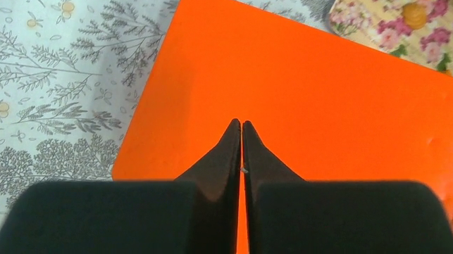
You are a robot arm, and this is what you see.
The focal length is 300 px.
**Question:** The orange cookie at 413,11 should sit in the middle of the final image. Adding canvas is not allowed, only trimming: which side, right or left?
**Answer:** left

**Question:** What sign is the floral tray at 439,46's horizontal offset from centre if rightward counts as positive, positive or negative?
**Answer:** positive

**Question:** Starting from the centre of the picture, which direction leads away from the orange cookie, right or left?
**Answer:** left

